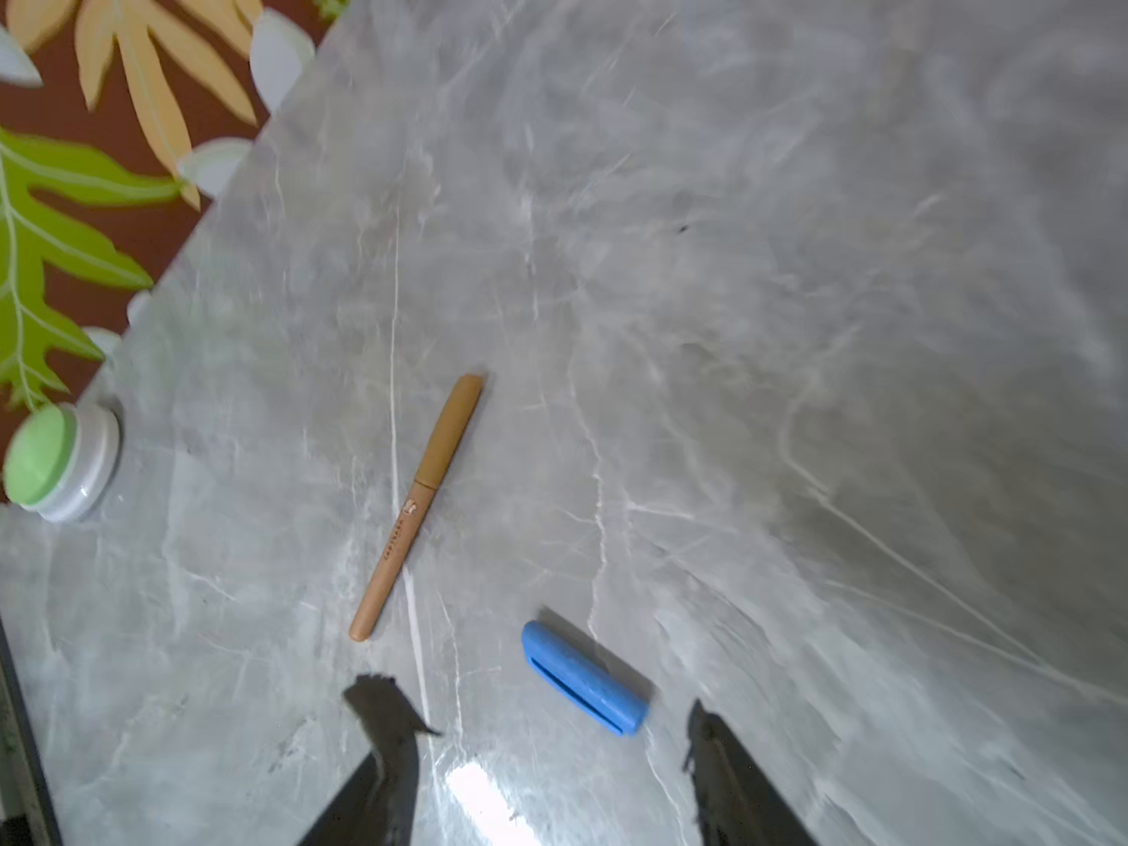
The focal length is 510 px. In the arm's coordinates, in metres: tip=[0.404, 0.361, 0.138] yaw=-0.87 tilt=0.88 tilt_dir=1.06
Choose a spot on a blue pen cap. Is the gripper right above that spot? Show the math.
Blue pen cap: at (585, 688)
Going straight down, the gripper lands at: (664, 691)
Offset right in the picture ~ -0.029 m
Offset up in the picture ~ 0.001 m
Picture right, in the arm's axes = (cos(yaw), sin(yaw)) = (cos(-0.87), sin(-0.87)) = (0.645, -0.764)
Picture up, in the arm's axes = (-sin(yaw), cos(yaw)) = (0.764, 0.645)
Move = offset right * picture right + offset up * picture up = -0.029 * (0.645, -0.764) + 0.001 * (0.764, 0.645) = (-0.018, 0.023) m
Goal = tip + move = (0.404, 0.361) + (-0.018, 0.023) = (0.386, 0.384) m
Distance to move = sqrt((-0.018)**2 + 0.023**2) = 0.029 m
Lined up (within 0.02 m)? 0.029 >= 0.02, so no
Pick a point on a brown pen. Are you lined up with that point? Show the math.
Brown pen: at (418, 506)
Going straight down, the gripper lands at: (664, 691)
Offset right in the picture ~ -0.116 m
Offset up in the picture ~ 0.078 m
Picture right, in the arm's axes = (cos(yaw), sin(yaw)) = (cos(-0.87), sin(-0.87)) = (0.645, -0.764)
Picture up, in the arm's axes = (-sin(yaw), cos(yaw)) = (0.764, 0.645)
Move = offset right * picture right + offset up * picture up = -0.116 * (0.645, -0.764) + 0.078 * (0.764, 0.645) = (-0.015, 0.139) m
Goal = tip + move = (0.404, 0.361) + (-0.015, 0.139) = (0.389, 0.500) m
Distance to move = sqrt((-0.015)**2 + 0.139**2) = 0.140 m
Lined up (within 0.02 m)? 0.140 >= 0.02, so no
